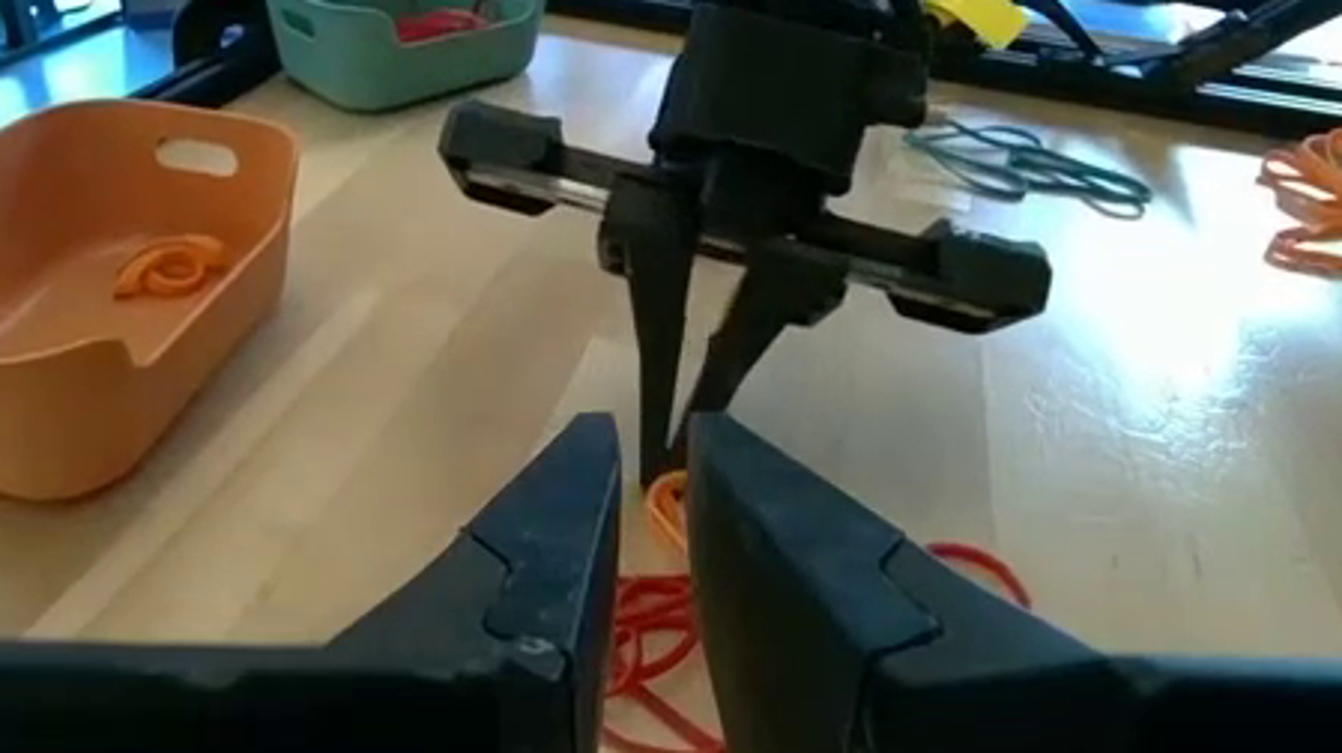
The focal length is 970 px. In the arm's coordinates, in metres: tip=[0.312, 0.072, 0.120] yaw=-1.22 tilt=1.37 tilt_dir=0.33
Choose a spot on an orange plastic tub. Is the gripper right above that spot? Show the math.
Orange plastic tub: pixel (10, 380)
Where the gripper would land: below the picture
Offset right in the picture ≈ -0.137 m
Offset up in the picture ≈ 0.105 m
Picture right, in the arm's axes = (cos(yaw), sin(yaw)) = (cos(-1.22), sin(-1.22)) = (0.344, -0.939)
Picture up, in the arm's axes = (-sin(yaw), cos(yaw)) = (0.939, 0.344)
Move = offset right · picture right + offset up · picture up = -0.137 · (0.344, -0.939) + 0.105 · (0.939, 0.344) = (0.051, 0.165) m
New position = tip + move = (0.312, 0.072) + (0.051, 0.165) = (0.363, 0.237) m
Distance to move = √(0.051² + 0.165²) = 0.173 m
Lined up (within 0.02 m)? 0.173 ≥ 0.02, so no
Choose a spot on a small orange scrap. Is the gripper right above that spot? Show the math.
Small orange scrap: pixel (168, 270)
Where the gripper would land: below the picture
Offset right in the picture ≈ -0.144 m
Offset up in the picture ≈ 0.225 m
Picture right, in the arm's axes = (cos(yaw), sin(yaw)) = (cos(-1.22), sin(-1.22)) = (0.344, -0.939)
Picture up, in the arm's axes = (-sin(yaw), cos(yaw)) = (0.939, 0.344)
Move = offset right · picture right + offset up · picture up = -0.144 · (0.344, -0.939) + 0.225 · (0.939, 0.344) = (0.162, 0.213) m
New position = tip + move = (0.312, 0.072) + (0.162, 0.213) = (0.474, 0.285) m
Distance to move = √(0.162² + 0.213²) = 0.268 m
Lined up (within 0.02 m)? 0.268 ≥ 0.02, so no
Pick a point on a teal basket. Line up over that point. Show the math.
Teal basket: pixel (402, 67)
Where the gripper would land: below the picture
Offset right in the picture ≈ -0.082 m
Offset up in the picture ≈ 0.403 m
Picture right, in the arm's axes = (cos(yaw), sin(yaw)) = (cos(-1.22), sin(-1.22)) = (0.344, -0.939)
Picture up, in the arm's axes = (-sin(yaw), cos(yaw)) = (0.939, 0.344)
Move = offset right · picture right + offset up · picture up = -0.082 · (0.344, -0.939) + 0.403 · (0.939, 0.344) = (0.350, 0.216) m
New position = tip + move = (0.312, 0.072) + (0.350, 0.216) = (0.662, 0.288) m
Distance to move = √(0.350² + 0.216²) = 0.411 m
Already lined up (within 0.02 m)? 0.411 ≥ 0.02, so no
